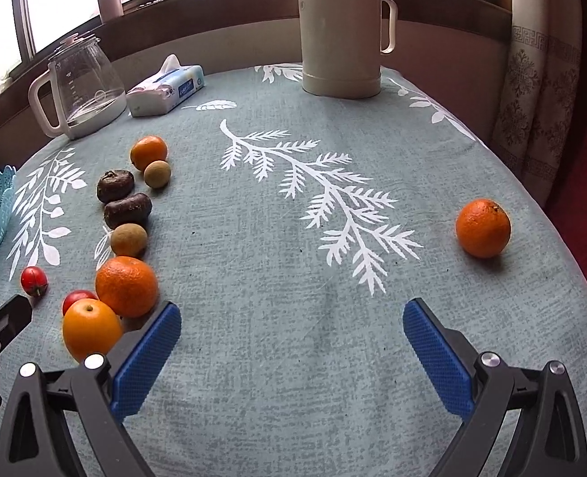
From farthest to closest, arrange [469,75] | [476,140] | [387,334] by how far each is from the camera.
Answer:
[469,75]
[476,140]
[387,334]

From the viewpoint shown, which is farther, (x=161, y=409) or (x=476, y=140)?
(x=476, y=140)

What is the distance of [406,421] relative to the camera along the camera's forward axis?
9.8 cm

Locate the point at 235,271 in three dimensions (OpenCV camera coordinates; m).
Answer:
(-0.036, 0.020, 0.169)

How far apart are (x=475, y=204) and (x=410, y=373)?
11.1cm

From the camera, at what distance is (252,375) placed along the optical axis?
123 millimetres

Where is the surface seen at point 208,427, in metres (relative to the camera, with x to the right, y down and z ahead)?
(-0.039, 0.088, 0.102)

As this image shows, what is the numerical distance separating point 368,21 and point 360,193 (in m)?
0.269

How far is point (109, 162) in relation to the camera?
285 mm

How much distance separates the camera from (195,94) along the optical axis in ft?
1.392

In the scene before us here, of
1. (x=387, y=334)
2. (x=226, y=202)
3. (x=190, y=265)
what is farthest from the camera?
(x=226, y=202)

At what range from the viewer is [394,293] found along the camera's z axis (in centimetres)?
14.8

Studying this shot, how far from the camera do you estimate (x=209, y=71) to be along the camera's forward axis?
55.6 cm

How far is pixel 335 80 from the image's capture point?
1.116 ft

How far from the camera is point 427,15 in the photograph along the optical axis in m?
0.467

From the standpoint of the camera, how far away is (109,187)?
221 millimetres

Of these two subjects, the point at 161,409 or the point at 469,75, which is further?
the point at 469,75

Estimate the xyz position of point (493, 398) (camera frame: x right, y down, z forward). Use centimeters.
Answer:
(5.1, 4.2, 4.8)

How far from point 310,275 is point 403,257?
6.0cm

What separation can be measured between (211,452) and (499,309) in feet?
0.558

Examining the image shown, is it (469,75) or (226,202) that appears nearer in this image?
(226,202)

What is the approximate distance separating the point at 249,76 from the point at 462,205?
1.435 feet

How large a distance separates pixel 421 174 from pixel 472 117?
718 millimetres
